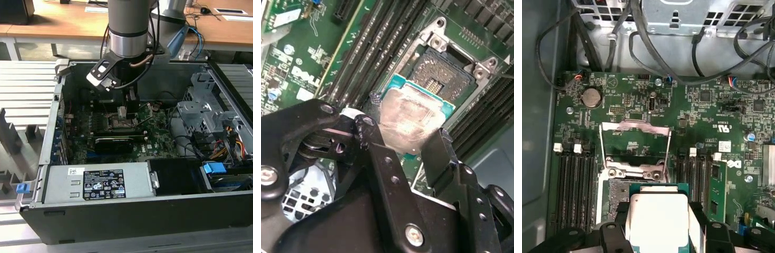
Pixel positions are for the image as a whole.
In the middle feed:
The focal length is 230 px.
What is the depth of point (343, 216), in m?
0.06
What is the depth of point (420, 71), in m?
0.19
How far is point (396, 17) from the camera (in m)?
0.17
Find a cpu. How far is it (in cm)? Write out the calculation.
Position in the image: (406, 119)
Endpoints: (380, 102), (432, 132)
Size in the image = sqrt((432 - 380)^2 + (132 - 102)^2) = 60 px
True size: about 4.0 cm
Depth = focal length * true size / size in the image = 230 * 4.0 / 60 = 15.3 cm
